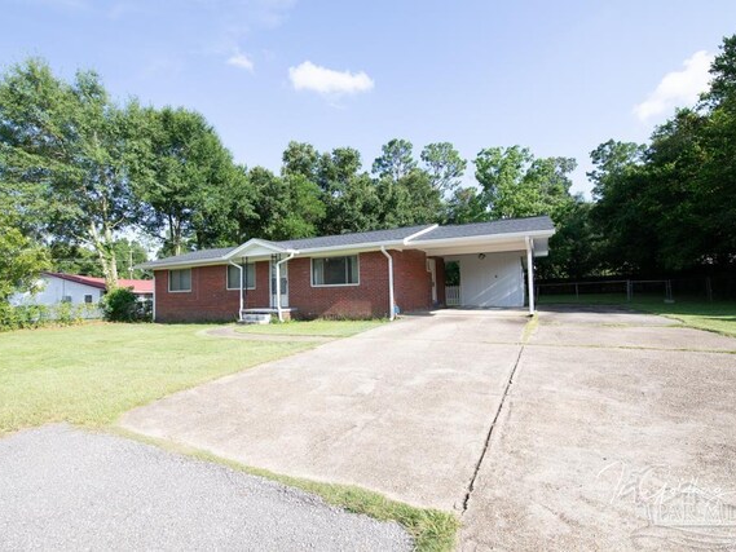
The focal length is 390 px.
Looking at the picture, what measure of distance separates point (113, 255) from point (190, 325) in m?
14.2

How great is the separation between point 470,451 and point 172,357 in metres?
6.69

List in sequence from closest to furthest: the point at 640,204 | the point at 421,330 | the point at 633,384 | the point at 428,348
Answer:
the point at 633,384
the point at 428,348
the point at 421,330
the point at 640,204

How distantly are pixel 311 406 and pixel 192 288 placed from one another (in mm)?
16067

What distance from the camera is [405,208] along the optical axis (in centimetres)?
3316

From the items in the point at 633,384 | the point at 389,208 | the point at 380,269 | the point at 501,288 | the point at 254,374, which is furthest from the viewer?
the point at 389,208

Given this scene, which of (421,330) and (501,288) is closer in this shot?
(421,330)

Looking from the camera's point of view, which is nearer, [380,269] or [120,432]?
[120,432]

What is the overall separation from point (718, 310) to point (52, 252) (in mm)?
36870

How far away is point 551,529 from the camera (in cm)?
222

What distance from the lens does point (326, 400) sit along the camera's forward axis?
4.82 meters

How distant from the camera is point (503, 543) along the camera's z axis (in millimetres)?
2105

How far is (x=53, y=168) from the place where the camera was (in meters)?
23.4

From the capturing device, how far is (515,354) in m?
7.03

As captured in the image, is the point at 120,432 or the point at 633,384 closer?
the point at 120,432

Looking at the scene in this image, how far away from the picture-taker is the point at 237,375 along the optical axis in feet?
20.1

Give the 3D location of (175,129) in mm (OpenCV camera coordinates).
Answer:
(-14783, -11206, 29360)

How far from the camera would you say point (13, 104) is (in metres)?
22.6

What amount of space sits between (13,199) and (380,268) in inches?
805

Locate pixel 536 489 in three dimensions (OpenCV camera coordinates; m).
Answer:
(1.12, 1.42, 2.66)

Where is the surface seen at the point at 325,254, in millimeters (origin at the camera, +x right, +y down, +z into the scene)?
(-1643, -845, 14841)

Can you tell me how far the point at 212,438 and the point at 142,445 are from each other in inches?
24.3

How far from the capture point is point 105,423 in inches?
162
